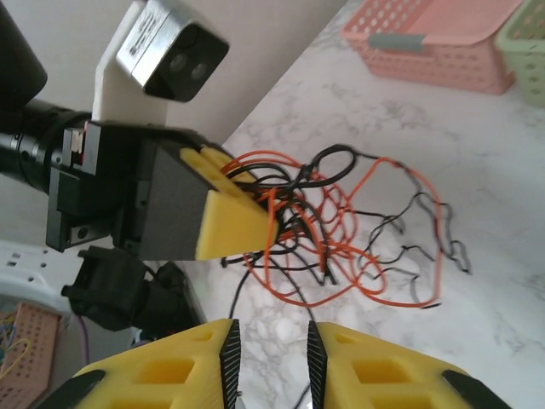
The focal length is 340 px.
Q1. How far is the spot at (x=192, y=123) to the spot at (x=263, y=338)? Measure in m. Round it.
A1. 0.47

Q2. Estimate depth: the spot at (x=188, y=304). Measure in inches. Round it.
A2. 19

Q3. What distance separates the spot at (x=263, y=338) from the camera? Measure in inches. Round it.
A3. 15

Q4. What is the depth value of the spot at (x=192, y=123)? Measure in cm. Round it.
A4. 69

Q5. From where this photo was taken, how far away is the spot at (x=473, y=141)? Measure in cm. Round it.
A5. 33

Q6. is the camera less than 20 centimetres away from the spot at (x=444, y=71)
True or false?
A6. False.

